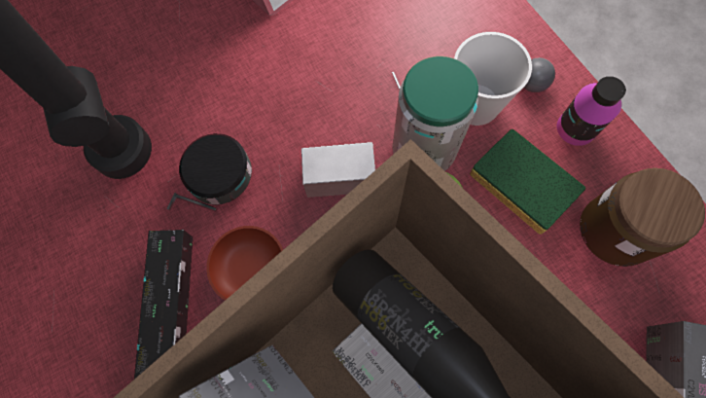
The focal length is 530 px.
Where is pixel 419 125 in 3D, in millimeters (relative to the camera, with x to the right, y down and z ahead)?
(66, -74, 531)

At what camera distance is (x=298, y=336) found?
59.8cm

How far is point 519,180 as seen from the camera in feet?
2.05

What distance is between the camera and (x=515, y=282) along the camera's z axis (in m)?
0.44

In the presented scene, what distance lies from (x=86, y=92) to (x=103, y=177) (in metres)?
0.16

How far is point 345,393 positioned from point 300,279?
181 mm

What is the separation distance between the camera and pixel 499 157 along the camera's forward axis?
24.97 inches

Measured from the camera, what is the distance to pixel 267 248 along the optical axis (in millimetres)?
627

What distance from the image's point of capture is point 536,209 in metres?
0.61

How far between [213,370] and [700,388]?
17.94 inches

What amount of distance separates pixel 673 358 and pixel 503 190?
0.23 meters

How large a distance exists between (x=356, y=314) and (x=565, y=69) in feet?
1.44

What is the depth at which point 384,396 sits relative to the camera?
51.5 centimetres

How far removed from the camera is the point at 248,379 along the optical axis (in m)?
0.41

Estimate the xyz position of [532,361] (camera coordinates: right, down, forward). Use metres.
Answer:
(0.188, 0.171, 0.567)

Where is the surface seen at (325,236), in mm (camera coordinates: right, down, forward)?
(-22, 30, 419)

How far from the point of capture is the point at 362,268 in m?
0.50

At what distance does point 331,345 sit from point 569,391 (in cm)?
24.7
